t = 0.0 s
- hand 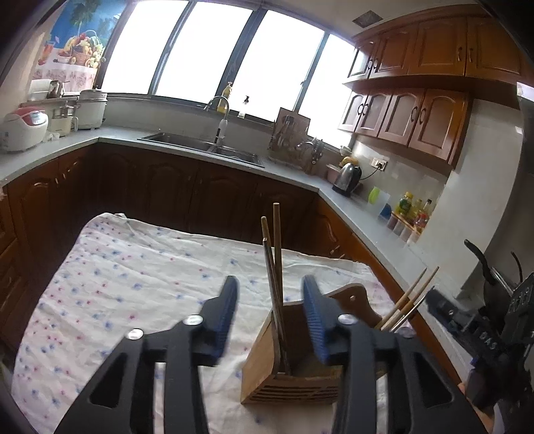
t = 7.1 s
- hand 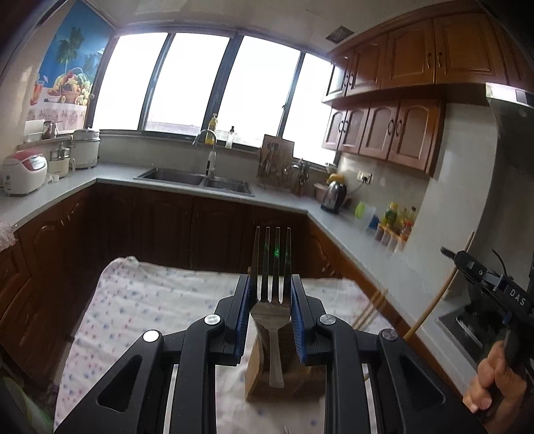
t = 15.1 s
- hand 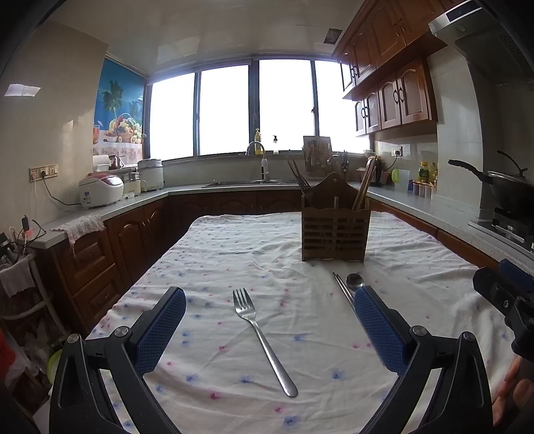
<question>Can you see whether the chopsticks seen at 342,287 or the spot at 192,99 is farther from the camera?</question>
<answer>spot at 192,99</answer>
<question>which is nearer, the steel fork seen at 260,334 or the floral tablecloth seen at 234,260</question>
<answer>steel fork</answer>
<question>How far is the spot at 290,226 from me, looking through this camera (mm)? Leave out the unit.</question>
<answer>665</answer>
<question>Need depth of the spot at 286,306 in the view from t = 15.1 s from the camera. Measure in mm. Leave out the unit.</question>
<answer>296</answer>
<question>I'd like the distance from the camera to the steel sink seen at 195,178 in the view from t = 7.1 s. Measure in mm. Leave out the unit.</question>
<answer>1459</answer>
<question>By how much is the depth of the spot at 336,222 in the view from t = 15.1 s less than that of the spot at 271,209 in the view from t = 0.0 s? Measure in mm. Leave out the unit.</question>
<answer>850</answer>
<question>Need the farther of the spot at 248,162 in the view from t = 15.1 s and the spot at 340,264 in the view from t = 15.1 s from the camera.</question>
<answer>spot at 248,162 in the view from t = 15.1 s</answer>
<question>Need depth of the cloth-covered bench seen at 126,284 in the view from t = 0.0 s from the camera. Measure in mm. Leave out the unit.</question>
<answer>277</answer>
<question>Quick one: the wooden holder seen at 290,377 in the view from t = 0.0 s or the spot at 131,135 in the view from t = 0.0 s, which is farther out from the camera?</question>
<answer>spot at 131,135 in the view from t = 0.0 s</answer>
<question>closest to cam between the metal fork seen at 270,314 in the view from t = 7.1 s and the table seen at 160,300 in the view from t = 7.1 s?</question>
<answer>metal fork</answer>
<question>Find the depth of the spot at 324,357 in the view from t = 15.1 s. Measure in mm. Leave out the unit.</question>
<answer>197</answer>
